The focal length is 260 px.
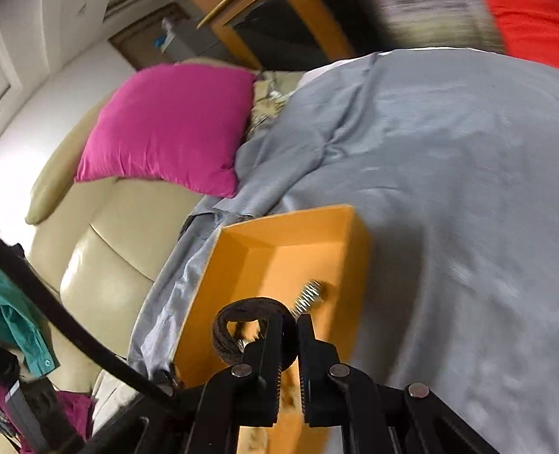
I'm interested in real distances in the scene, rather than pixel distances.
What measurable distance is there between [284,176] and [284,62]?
23.05 inches

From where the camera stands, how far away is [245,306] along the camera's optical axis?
12.6 cm

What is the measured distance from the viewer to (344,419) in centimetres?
6.2

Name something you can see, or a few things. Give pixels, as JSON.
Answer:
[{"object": "black bracelet", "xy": [239, 326]}]

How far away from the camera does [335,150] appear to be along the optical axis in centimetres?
44.9

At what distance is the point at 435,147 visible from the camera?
0.314 m

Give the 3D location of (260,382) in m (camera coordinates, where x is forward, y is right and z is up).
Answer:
(0.075, -0.007, -0.052)

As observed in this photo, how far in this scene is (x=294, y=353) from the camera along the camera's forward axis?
111 millimetres

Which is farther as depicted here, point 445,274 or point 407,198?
point 407,198

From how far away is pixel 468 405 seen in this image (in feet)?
0.396

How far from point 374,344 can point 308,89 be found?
47.9 cm

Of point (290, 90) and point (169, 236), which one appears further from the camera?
point (290, 90)

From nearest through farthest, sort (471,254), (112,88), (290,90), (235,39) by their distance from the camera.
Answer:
(471,254) < (290,90) < (235,39) < (112,88)

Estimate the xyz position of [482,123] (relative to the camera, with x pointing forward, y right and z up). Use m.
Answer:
(0.279, 0.307, 0.170)

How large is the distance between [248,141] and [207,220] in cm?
18.2

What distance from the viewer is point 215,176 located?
0.467 m

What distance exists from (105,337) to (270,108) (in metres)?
0.663

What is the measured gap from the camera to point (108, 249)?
0.474 metres
